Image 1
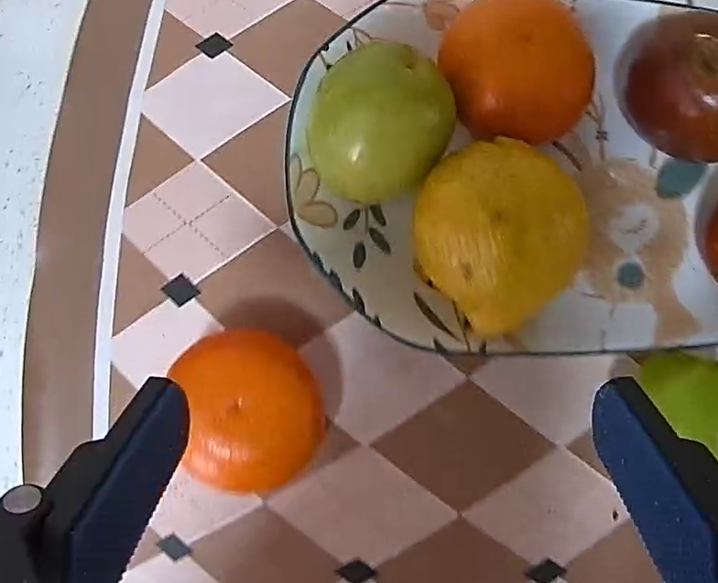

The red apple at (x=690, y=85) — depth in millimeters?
about 175 mm

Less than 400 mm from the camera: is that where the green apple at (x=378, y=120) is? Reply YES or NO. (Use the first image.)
YES

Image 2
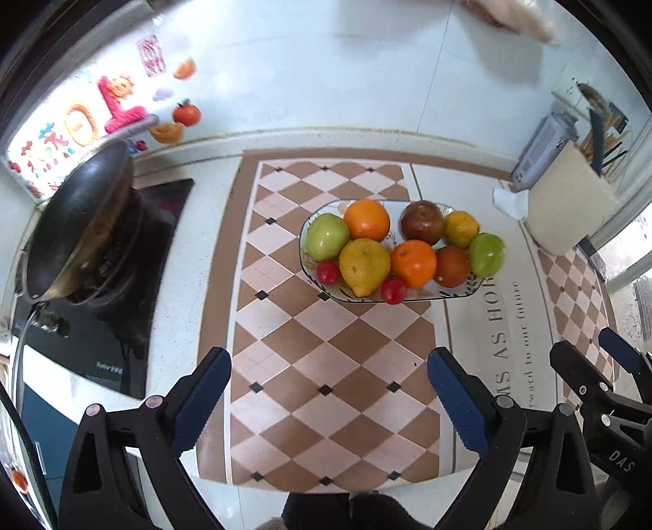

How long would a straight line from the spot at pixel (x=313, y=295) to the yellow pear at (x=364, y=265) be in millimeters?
about 87 mm

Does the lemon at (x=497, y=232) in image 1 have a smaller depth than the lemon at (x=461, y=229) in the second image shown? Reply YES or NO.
YES

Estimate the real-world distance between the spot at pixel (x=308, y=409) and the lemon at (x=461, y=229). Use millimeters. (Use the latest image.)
about 306 mm

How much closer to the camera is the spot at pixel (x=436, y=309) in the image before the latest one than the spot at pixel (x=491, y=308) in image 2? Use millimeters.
102 mm

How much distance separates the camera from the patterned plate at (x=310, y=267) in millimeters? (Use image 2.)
about 314 mm

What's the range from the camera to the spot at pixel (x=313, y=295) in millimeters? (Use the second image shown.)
about 325 mm

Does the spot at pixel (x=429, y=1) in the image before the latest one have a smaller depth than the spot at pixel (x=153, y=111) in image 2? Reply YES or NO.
YES

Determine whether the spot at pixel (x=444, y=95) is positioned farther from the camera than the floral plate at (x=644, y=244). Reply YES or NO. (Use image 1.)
NO

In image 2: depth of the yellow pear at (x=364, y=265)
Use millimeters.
about 271 mm

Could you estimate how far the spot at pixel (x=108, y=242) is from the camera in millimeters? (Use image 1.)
about 247 mm

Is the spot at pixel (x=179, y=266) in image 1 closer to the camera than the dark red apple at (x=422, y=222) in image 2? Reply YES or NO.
YES

